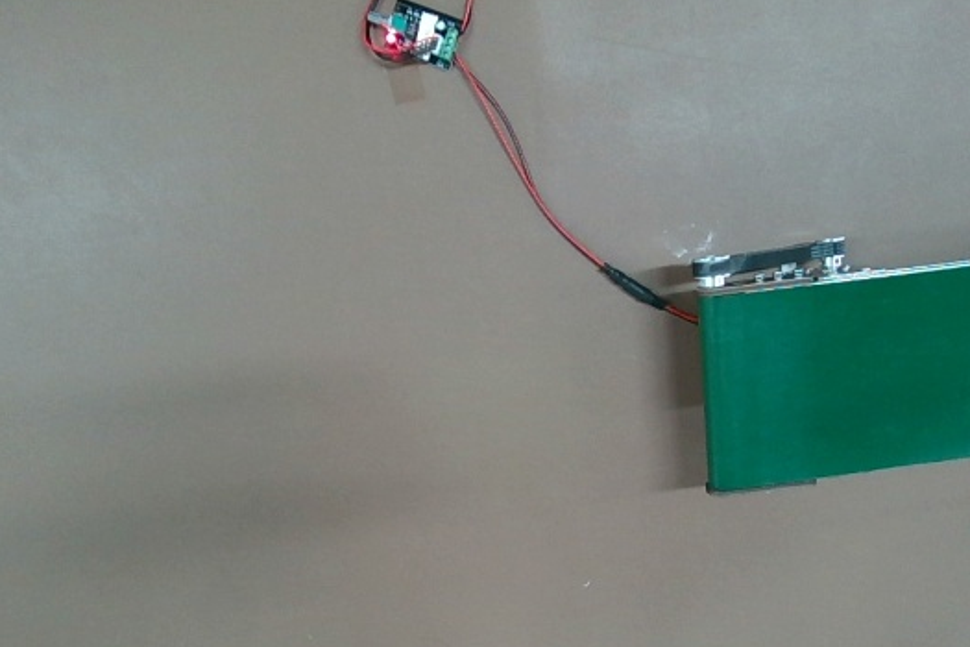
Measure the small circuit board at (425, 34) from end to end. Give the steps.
Real size ≈ 4.8 cm
Edges: (390, 22), (455, 45)
Size in pixels = √((455 - 390)² + (45 - 22)²) = 69 px
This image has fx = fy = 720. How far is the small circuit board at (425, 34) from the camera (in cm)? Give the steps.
Depth = focal length · real size / size in pixels = 720 · 4.8 / 69 = 50.1 cm
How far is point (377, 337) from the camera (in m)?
0.574
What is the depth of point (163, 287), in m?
0.556
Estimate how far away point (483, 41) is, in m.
0.521
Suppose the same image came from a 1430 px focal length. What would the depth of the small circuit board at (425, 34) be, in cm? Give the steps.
Depth = focal length · real size / size in pixels = 1430 · 4.8 / 69 = 99.5 cm
